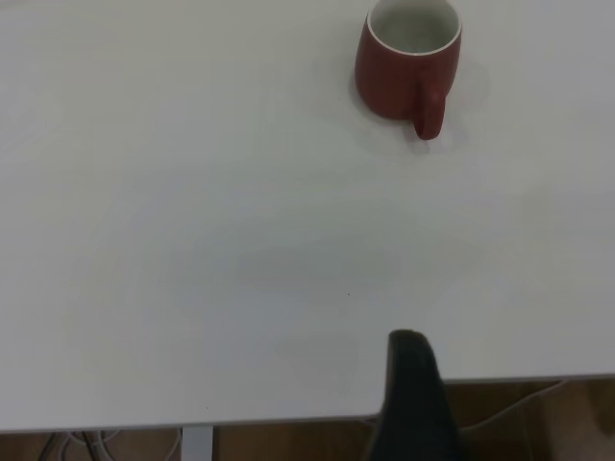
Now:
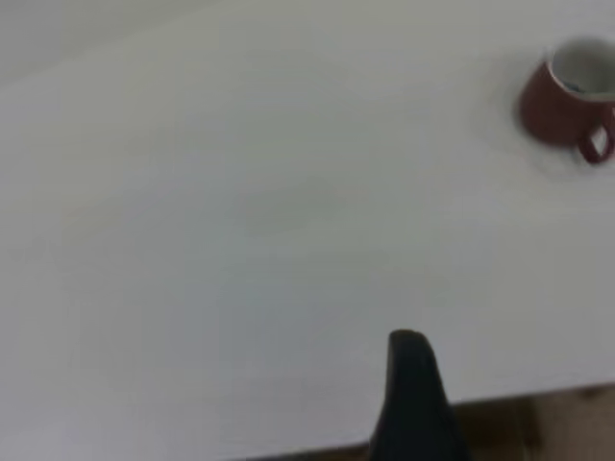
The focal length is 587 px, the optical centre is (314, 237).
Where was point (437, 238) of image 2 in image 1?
[469, 191]
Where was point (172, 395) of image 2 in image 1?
[154, 333]
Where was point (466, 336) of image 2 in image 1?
[495, 298]
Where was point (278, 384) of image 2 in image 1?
[275, 332]
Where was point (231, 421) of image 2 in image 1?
[218, 367]
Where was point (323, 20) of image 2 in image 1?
out of view
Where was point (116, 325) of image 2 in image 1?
[101, 252]
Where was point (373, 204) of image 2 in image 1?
[399, 149]
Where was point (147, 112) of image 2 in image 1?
[161, 37]
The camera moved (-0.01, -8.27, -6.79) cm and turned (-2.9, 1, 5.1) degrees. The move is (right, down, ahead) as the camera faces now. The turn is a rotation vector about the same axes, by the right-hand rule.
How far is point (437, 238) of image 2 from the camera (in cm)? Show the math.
In image 1: (469, 191)
Lens distortion: small
Corrected for the turn = (469, 191) rotated by (2.9, -1, -5.1) degrees = (453, 148)
Disparity in y = 148 - 238 = -90 px
Pixels from centre = 148 - 237 = -89 px
Depth = (focal length * move down - pixels from centre * move ahead) / disparity = (587 * (-8.27) - (-89) * (-6.79)) / (-90) = (-4854.49 - 604.31) / (-90) = -5458.8 / (-90) = 60.7 cm
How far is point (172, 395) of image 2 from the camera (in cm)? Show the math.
In image 1: (154, 333)
Lens distortion: small
Corrected for the turn = (154, 333) rotated by (2.9, -1, -5.1) degrees = (152, 317)
Disparity in y = 317 - 395 = -78 px
Pixels from centre = 317 - 237 = 80 px
Depth = (focal length * move down - pixels from centre * move ahead) / disparity = (587 * (-8.27) - 80 * (-6.79)) / (-78) = (-4854.49 - (-543.2)) / (-78) = -4311.29 / (-78) = 55.3 cm
